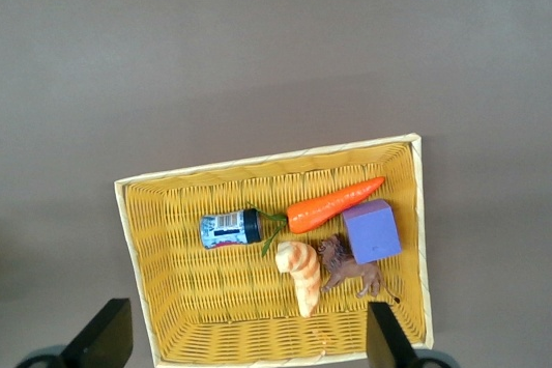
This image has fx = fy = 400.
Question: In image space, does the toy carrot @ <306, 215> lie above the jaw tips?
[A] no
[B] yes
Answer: B

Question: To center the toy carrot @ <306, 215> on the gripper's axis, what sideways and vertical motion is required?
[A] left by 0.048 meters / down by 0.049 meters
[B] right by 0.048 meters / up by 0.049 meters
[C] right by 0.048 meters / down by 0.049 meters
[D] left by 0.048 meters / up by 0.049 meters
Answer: C

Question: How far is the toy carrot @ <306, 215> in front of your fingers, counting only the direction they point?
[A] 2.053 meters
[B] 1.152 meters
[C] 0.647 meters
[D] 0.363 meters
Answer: D

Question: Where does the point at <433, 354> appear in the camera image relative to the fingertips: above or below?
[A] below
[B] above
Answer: A

